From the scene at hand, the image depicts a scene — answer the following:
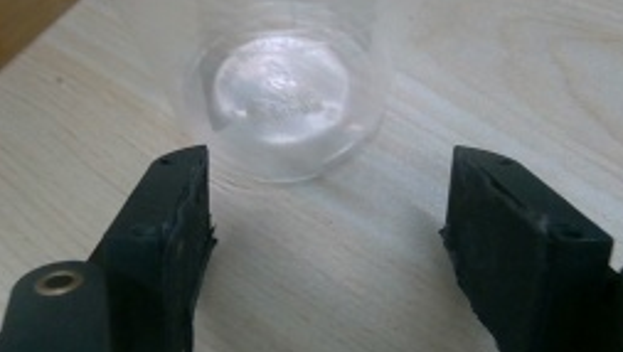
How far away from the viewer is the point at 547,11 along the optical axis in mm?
141

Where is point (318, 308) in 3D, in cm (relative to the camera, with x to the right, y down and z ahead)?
(0.1, 2.6, 10.7)

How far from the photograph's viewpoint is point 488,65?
0.133 meters

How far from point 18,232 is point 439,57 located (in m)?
0.106

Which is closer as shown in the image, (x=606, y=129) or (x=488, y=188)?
(x=488, y=188)

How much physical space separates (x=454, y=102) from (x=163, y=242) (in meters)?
0.086

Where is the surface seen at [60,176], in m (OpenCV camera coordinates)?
(-0.057, 0.000, 0.118)

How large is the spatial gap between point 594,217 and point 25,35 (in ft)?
0.462

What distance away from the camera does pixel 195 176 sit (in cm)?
8.4

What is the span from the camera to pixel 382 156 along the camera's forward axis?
0.400ft

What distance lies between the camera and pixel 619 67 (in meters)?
0.133

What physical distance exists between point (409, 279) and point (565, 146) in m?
0.049

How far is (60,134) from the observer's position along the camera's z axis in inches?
4.85

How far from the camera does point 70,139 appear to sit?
0.402 feet

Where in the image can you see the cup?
[284,87]

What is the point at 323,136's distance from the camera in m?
0.120

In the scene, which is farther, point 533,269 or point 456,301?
point 456,301

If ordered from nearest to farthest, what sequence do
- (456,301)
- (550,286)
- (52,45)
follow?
(550,286)
(456,301)
(52,45)
